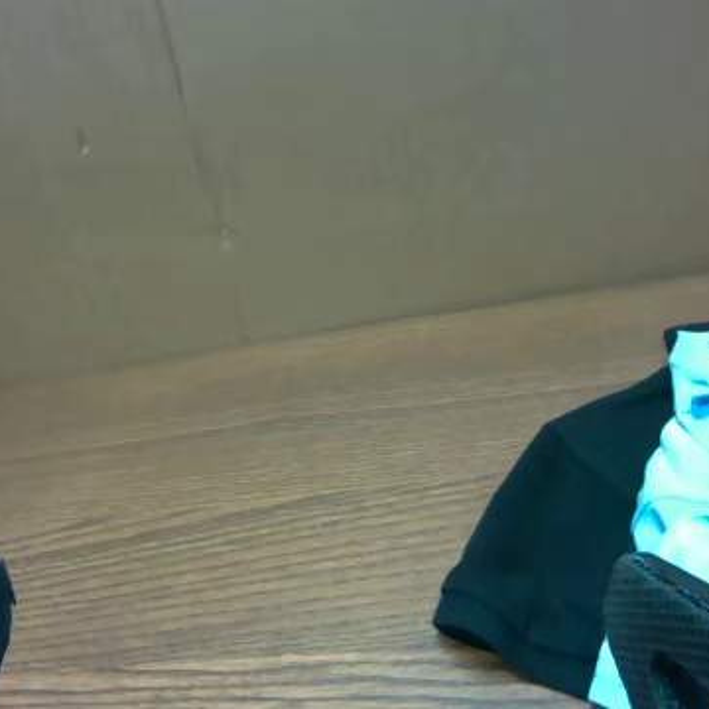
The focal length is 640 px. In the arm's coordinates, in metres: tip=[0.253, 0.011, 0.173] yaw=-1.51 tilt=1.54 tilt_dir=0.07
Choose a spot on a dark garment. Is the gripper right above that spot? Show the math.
Dark garment: at (530, 578)
Where the gripper would land: below the picture
Error right in the picture ≈ 0.072 m
Error up in the picture ≈ 0.156 m
Picture right, in the arm's axes = (cos(yaw), sin(yaw)) = (cos(-1.51), sin(-1.51)) = (0.061, -0.998)
Picture up, in the arm's axes = (-sin(yaw), cos(yaw)) = (0.998, 0.061)
Move = error right × picture right + error up × picture up = 0.072 × (0.061, -0.998) + 0.156 × (0.998, 0.061) = (0.160, -0.062) m
Target = tip + move = (0.253, 0.011) + (0.160, -0.062) = (0.413, -0.051) m
Length of the move = √(0.160² + (-0.062)²) = 0.172 m
Lined up (within 0.02 m)? 0.172 ≥ 0.02, so no
